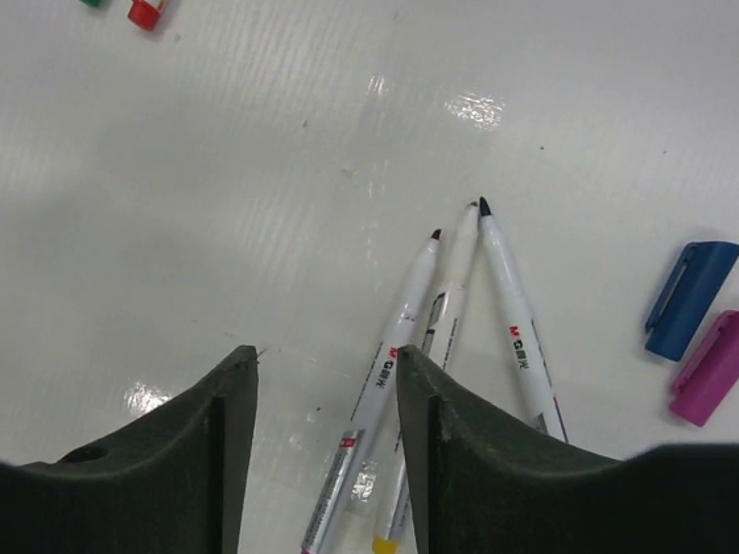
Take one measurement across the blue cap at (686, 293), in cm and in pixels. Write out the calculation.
True span ≈ 4.0 cm
Edge pixels: (653, 353), (716, 241)
Span in the image = √((716 − 653)² + (353 − 241)²) = 129 px
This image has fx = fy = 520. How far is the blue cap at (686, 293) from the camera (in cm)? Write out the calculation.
Distance from the camera = focal length × true span / span in the image = 520 × 4.0 / 129 = 16.1 cm
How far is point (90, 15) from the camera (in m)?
0.199
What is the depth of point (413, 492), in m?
0.123
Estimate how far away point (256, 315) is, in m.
0.195
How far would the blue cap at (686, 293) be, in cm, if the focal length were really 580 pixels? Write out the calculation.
Distance from the camera = focal length × true span / span in the image = 580 × 4.0 / 129 = 18.0 cm
